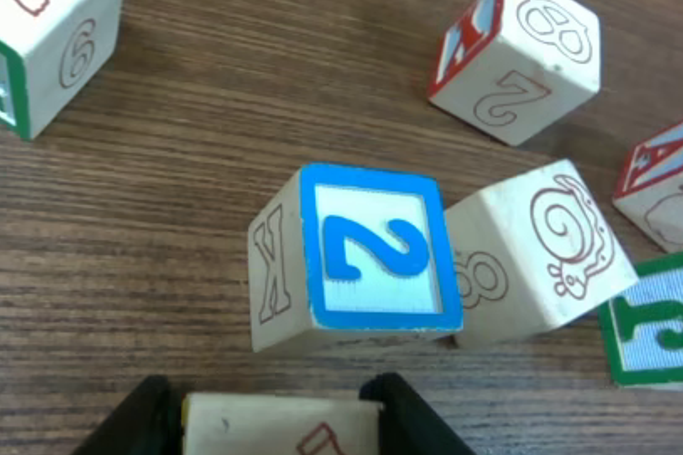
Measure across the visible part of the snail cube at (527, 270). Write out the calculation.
True span ≈ 3.2 cm
Endpoints: (485, 187), (556, 328)
Span in pixels = √((556 - 485)² + (328 - 187)²) = 158 px
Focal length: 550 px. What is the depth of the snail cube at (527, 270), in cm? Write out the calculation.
Depth = focal length × true span / span in pixels = 550 × 3.2 / 158 = 11.1 cm
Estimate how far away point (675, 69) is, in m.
0.224
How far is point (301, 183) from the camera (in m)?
0.098
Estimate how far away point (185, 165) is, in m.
0.128
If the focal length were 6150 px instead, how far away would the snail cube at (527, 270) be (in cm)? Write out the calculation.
Depth = focal length × true span / span in pixels = 6150 × 3.2 / 158 = 124.6 cm
